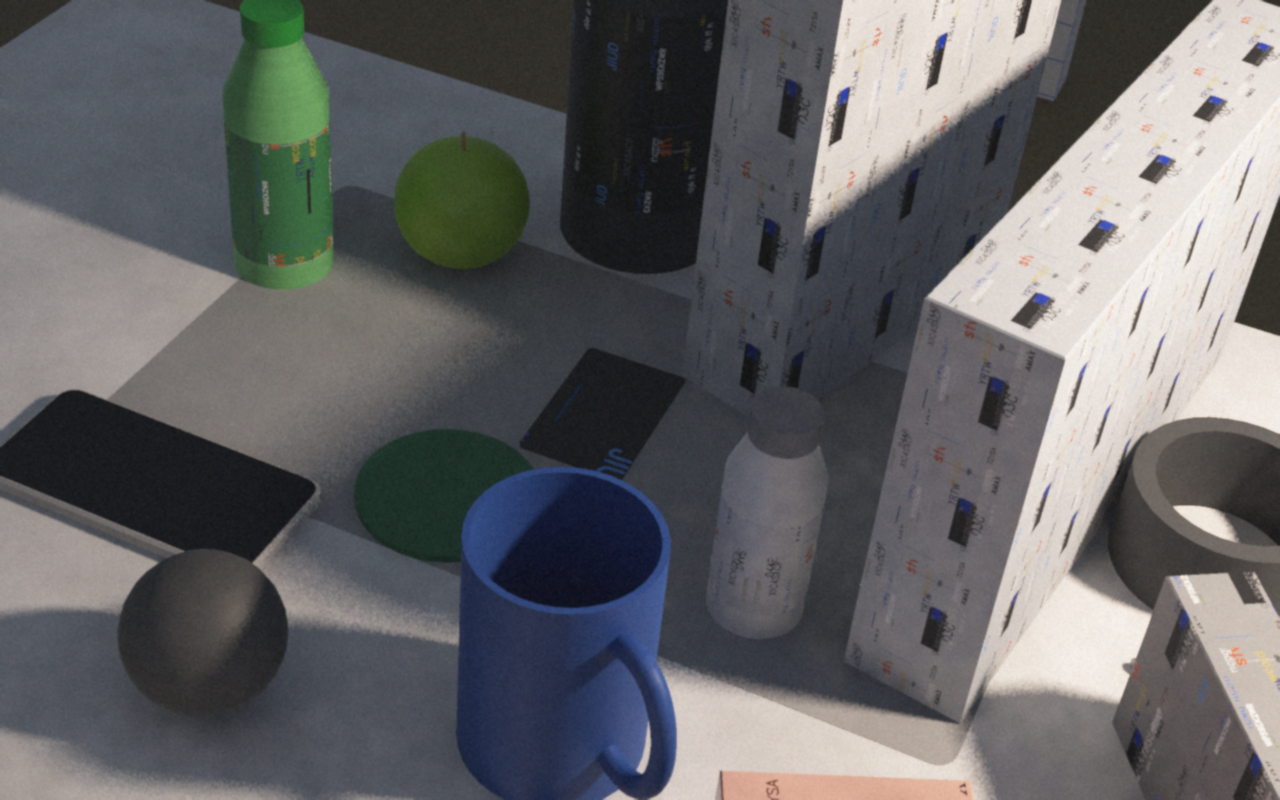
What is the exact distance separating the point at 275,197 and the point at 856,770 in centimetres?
40.9

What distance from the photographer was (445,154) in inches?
38.52

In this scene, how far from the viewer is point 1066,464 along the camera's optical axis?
29.74 inches

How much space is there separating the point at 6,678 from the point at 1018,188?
1903 millimetres

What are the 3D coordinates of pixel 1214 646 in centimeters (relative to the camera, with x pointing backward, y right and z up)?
(-72.0, 21.8, -9.4)

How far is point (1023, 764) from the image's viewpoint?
0.79 meters

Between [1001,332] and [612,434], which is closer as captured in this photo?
[1001,332]

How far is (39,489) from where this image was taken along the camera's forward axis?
849mm

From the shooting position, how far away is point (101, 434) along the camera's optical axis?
879mm

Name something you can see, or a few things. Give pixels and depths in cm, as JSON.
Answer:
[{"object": "box", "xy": [1067, 357], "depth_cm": 67.1}, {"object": "mug", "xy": [557, 664], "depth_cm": 69.2}]

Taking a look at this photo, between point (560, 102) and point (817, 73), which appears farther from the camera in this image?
point (560, 102)

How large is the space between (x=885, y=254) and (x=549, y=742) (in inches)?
12.92

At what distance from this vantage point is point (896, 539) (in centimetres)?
76.3

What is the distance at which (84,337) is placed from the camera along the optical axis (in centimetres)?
94.5

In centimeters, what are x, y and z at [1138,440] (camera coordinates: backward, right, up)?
(-88.6, 23.3, -1.9)

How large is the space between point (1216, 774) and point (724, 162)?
0.34 metres

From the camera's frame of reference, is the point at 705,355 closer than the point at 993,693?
No

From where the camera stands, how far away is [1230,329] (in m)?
0.99
